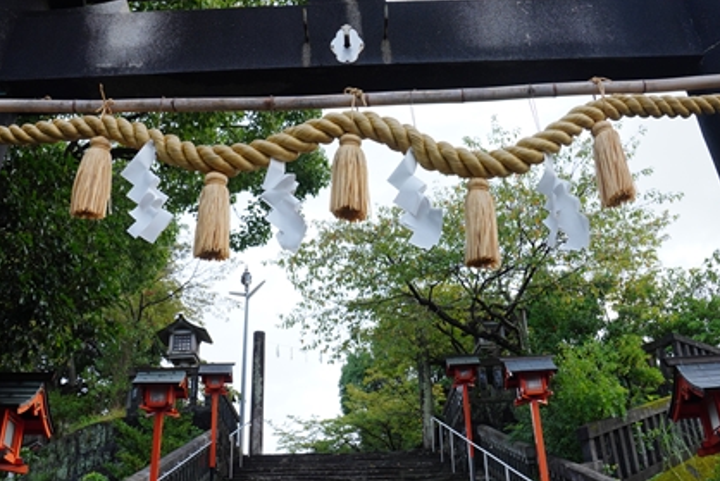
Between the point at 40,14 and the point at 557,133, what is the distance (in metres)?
2.54

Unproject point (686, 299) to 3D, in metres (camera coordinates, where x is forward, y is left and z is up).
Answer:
(15.36, -7.77, -1.37)

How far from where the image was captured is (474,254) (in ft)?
7.86

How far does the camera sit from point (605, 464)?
7.92 m

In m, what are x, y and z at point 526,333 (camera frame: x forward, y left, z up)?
(12.97, -3.33, -1.84)

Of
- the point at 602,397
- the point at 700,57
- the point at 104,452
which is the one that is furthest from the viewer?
the point at 104,452

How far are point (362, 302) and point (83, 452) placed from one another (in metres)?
6.80

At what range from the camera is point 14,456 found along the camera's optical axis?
13.6ft

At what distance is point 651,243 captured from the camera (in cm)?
1256

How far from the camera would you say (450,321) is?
13.4 m

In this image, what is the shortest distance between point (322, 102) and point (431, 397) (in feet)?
42.2

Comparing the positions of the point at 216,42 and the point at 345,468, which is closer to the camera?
the point at 216,42

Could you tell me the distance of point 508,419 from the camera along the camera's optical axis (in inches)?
500

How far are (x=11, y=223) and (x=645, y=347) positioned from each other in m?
11.1

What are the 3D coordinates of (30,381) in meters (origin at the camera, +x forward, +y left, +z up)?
(4.26, 2.17, -0.92)

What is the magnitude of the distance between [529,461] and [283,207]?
6986mm

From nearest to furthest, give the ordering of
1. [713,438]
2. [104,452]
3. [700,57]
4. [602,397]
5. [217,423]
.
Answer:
[700,57]
[713,438]
[602,397]
[217,423]
[104,452]

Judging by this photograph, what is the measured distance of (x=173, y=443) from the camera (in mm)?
12763

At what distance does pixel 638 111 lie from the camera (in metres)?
2.50

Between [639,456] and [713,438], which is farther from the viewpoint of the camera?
[639,456]

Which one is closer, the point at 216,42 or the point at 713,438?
the point at 216,42

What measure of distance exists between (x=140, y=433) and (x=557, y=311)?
29.4 ft

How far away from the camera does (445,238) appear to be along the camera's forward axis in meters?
13.3
